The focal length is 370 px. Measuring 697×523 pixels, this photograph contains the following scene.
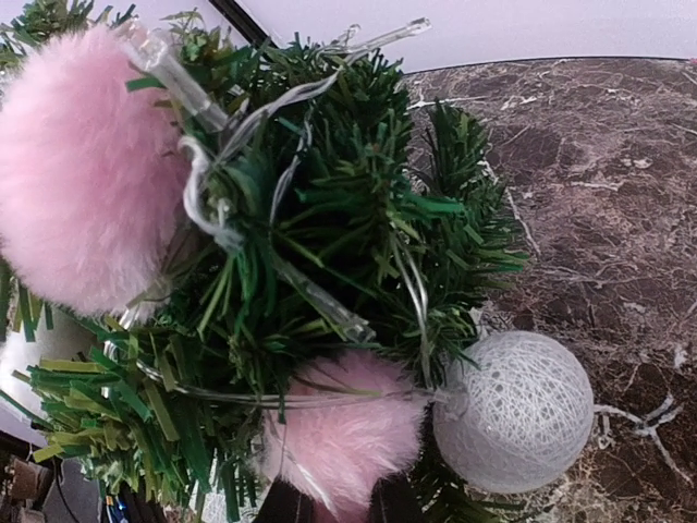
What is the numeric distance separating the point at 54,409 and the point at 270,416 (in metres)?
0.07

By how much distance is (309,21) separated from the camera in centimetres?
58.9

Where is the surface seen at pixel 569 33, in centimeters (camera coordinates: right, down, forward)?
(28.5, -28.3, 34.0)

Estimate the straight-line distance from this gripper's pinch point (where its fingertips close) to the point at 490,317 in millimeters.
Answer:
198

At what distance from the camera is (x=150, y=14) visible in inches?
21.71

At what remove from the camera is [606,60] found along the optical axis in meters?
0.30

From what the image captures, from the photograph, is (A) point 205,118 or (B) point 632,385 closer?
(A) point 205,118

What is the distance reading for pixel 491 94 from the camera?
15.44 inches

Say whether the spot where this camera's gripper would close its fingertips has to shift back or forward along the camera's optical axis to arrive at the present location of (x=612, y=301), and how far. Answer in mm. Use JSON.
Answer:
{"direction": "forward", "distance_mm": 109}

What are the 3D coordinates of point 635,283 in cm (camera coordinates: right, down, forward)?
(20.1, 1.5, 19.7)

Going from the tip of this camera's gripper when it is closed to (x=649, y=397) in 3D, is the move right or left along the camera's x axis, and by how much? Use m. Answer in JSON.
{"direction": "right", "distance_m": 0.184}

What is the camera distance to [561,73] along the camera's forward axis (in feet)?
1.11

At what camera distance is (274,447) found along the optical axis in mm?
87

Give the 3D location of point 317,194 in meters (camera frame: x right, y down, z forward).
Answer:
(-0.005, -0.016, 0.087)

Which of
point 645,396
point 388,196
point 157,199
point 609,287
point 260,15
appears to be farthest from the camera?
point 260,15

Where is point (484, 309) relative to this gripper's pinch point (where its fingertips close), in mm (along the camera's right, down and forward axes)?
(109, -16, 170)

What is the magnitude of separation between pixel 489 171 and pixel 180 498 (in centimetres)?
34.9

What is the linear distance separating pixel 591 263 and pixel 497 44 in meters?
0.37

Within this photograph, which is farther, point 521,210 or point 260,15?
point 260,15

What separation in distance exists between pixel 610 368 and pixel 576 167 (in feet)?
0.58

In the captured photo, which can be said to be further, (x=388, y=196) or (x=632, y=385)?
(x=632, y=385)

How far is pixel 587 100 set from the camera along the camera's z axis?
0.30 m

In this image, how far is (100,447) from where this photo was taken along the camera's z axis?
0.09 metres

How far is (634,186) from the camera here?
0.746 ft

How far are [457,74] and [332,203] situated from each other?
1.568ft

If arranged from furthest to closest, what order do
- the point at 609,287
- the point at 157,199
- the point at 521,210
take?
the point at 521,210
the point at 609,287
the point at 157,199

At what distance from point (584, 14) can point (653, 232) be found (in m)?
0.29
